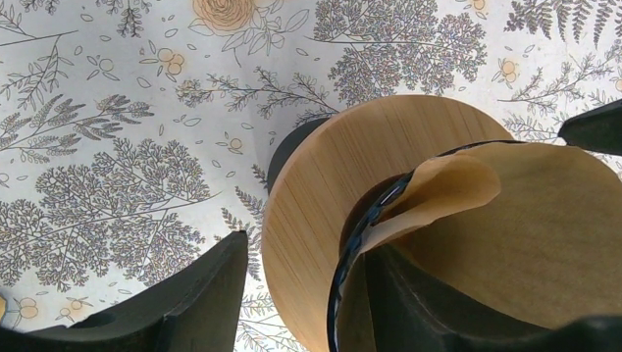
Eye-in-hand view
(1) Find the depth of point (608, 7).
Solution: 32.7cm
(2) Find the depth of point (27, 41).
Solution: 25.6cm
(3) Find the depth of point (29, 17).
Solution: 25.4cm
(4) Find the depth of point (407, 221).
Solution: 11.5cm
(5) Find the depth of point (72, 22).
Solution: 25.9cm
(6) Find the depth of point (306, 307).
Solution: 16.4cm
